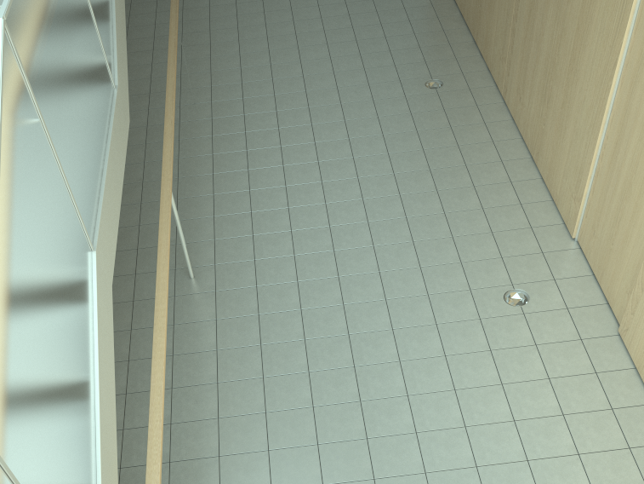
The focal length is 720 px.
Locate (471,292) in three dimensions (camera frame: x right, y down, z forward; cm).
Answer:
(113, 37, 559)

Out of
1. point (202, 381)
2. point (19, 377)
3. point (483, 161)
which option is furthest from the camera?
point (483, 161)

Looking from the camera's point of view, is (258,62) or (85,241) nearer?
(85,241)

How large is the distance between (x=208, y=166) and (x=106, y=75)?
8.58ft

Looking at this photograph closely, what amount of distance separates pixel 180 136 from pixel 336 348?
3.30 meters

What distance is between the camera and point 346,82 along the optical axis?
27.0 ft

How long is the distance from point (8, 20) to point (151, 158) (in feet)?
14.3

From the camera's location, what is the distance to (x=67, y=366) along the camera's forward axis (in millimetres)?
2821

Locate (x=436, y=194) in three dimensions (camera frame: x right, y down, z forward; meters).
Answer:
(0.99, -0.38, 6.60)

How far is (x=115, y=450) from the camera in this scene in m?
3.18

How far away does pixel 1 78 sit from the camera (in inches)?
108

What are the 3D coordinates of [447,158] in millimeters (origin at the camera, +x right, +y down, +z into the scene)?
(1135, -705, 7011)

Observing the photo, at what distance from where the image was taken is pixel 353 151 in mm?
7217

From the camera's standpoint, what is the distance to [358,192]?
670 cm

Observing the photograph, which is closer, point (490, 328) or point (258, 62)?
point (490, 328)

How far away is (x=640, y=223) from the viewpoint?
4.90 m

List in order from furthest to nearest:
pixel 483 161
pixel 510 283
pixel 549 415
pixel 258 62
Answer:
pixel 258 62
pixel 483 161
pixel 510 283
pixel 549 415

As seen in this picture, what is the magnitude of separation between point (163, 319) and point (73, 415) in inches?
60.6

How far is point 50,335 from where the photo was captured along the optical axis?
2.71m

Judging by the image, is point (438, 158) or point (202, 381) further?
point (438, 158)

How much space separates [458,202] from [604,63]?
1561mm

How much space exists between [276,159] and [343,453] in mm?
3445

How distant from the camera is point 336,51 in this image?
877 cm
